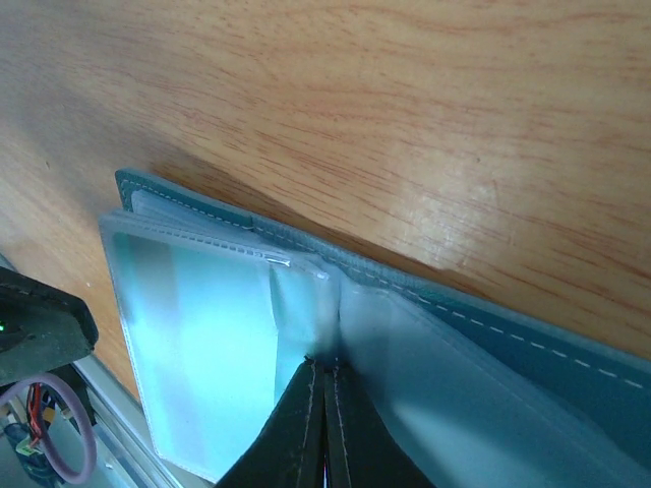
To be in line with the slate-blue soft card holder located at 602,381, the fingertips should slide 0.040 m right.
